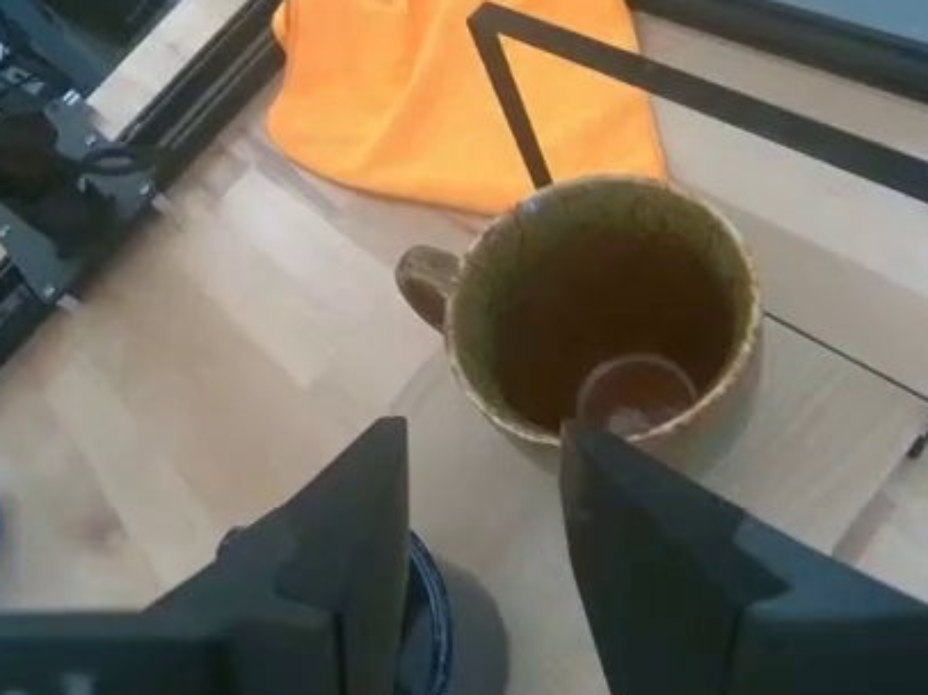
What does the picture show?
A dark two-fingered gripper is held above a light wooden surface with a mug, part of another dark round item, and an orange cloth.
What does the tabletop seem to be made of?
It seems to be made of light-coloured wood.
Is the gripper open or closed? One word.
Open
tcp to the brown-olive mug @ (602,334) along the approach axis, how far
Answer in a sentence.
For the fingertips to be even with the brown-olive mug @ (602,334), the arm must advance 21 cm.
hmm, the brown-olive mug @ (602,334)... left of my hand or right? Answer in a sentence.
Compared with the jaws, the brown-olive mug @ (602,334) is off to the right.
